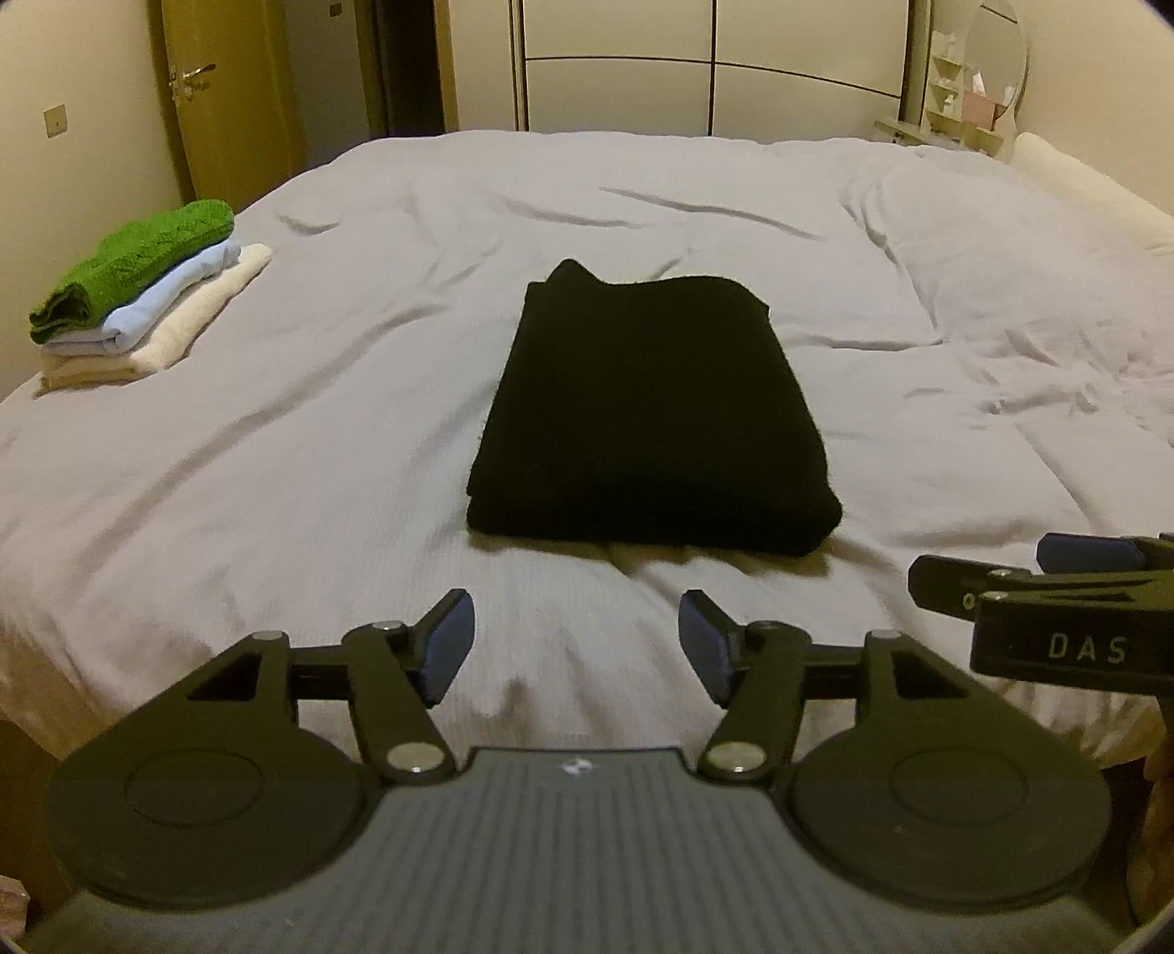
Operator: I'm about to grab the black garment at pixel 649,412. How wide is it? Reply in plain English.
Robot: Looks like 7.6 in.
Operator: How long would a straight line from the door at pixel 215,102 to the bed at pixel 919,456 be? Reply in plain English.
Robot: Around 89.6 in.
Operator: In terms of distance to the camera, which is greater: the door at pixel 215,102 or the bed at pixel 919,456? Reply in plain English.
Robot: The door is the farther one.
